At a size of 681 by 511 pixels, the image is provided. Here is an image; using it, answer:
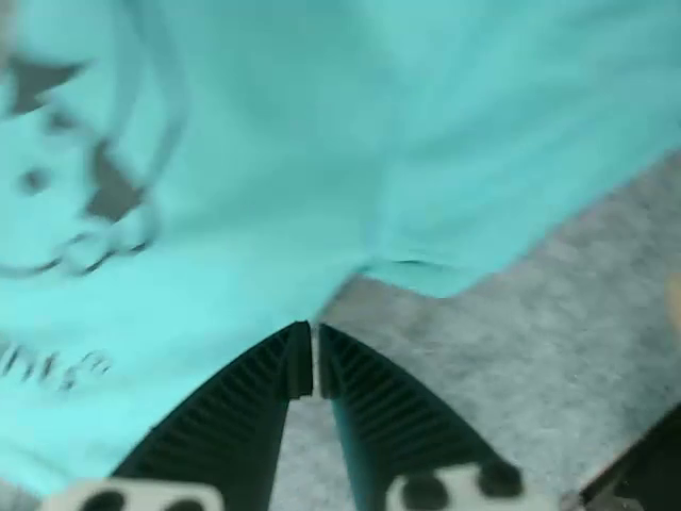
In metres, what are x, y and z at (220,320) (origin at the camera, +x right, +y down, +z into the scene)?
(-0.043, 0.027, 0.190)

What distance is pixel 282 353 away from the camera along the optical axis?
117 millimetres

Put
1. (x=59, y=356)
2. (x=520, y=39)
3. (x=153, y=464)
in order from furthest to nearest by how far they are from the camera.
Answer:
(x=59, y=356), (x=520, y=39), (x=153, y=464)

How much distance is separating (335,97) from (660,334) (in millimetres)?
170

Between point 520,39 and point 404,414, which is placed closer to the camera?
point 404,414

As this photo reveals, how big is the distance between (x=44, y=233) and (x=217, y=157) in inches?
2.88

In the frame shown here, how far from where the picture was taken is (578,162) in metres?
0.162

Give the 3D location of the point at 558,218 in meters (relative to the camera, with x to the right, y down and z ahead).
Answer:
(0.083, -0.012, 0.177)

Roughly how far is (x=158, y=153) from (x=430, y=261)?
0.337 ft

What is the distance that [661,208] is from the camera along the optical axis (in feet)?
0.580

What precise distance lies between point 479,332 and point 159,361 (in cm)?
13.2

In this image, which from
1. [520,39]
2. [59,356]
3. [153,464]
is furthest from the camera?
[59,356]

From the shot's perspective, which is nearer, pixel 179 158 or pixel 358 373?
pixel 358 373

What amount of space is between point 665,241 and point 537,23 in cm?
10.1

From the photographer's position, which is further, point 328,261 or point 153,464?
point 328,261

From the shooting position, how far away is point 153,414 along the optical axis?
0.687 feet

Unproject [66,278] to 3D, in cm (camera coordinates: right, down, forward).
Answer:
(-9.9, 1.0, 18.2)

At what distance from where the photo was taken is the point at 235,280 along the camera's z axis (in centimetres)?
17.9

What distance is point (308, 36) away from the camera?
152 millimetres

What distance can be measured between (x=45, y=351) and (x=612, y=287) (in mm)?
229

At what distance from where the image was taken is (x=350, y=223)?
0.551 ft

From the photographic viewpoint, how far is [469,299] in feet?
0.642

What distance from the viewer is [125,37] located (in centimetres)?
15.2
